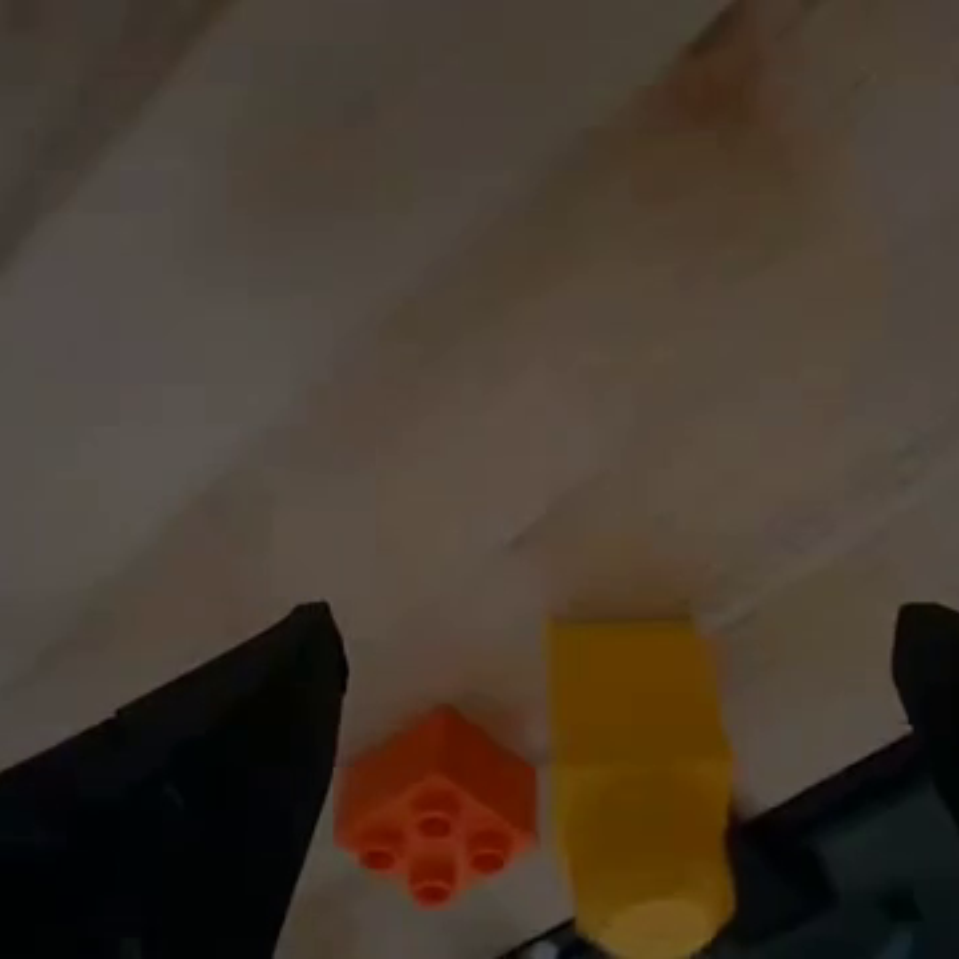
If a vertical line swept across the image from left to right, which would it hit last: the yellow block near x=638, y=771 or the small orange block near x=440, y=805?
The yellow block.
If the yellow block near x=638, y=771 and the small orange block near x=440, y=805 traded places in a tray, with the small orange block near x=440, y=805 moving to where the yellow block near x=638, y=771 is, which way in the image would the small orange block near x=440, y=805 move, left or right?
Right.
